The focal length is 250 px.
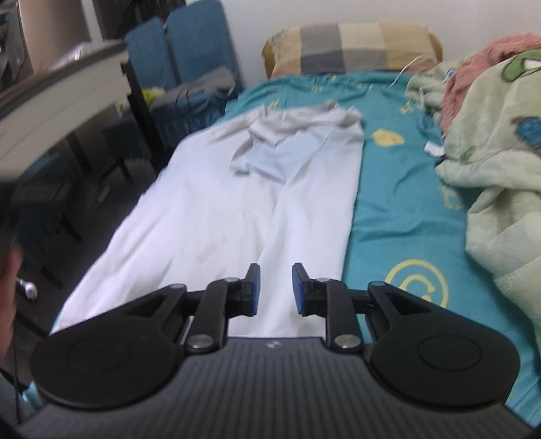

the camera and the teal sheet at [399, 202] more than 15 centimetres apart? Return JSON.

{"answer": true}

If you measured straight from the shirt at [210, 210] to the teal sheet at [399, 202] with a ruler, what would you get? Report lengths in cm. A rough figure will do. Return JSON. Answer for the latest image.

{"answer_cm": 27}

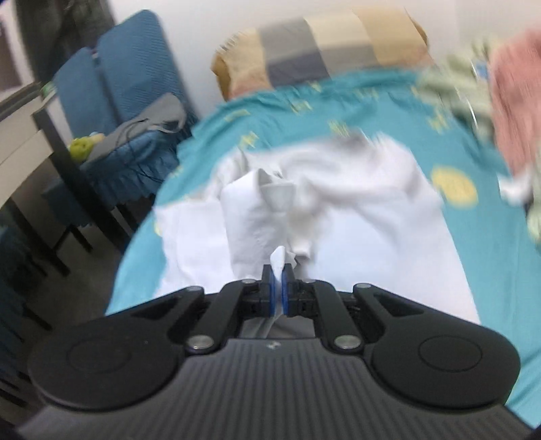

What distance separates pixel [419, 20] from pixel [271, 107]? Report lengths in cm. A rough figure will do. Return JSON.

{"answer_cm": 88}

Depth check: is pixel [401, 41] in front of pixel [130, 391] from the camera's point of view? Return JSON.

{"answer": false}

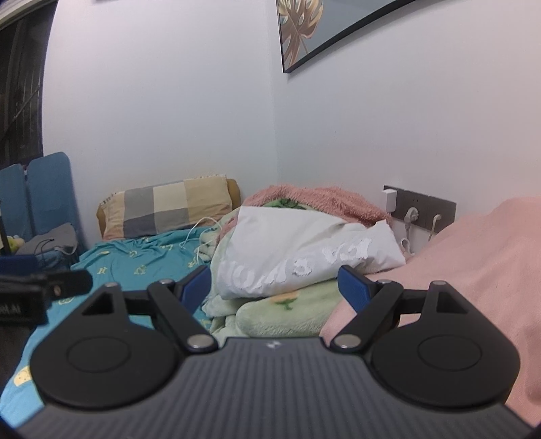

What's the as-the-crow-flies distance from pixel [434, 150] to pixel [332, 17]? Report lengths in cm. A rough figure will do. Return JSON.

{"answer_cm": 65}

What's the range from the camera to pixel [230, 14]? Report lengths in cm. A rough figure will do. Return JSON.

{"answer_cm": 133}

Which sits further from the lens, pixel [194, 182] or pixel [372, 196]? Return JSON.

{"answer": "pixel [194, 182]"}

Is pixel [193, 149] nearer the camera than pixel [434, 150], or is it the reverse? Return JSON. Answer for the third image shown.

{"answer": "pixel [434, 150]"}

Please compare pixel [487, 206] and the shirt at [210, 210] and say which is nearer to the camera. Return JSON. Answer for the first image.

{"answer": "pixel [487, 206]"}

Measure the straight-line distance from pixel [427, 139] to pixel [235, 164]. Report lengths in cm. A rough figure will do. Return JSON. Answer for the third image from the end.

{"answer_cm": 40}

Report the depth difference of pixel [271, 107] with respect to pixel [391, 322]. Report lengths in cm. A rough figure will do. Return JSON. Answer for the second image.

{"answer_cm": 56}

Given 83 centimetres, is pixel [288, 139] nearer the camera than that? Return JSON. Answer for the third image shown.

{"answer": false}

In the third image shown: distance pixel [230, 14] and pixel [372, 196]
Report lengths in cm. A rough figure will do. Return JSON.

{"answer_cm": 155}

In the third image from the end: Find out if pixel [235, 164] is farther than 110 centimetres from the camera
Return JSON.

{"answer": false}

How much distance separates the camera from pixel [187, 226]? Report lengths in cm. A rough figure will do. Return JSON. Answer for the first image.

{"answer_cm": 35}

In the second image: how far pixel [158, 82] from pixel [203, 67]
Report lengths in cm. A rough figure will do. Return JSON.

{"answer_cm": 24}

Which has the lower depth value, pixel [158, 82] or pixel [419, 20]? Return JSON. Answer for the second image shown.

{"answer": "pixel [419, 20]"}

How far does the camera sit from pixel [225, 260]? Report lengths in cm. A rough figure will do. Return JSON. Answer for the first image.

{"answer_cm": 28}

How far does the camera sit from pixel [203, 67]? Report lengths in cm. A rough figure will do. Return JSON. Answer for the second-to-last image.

{"answer_cm": 103}

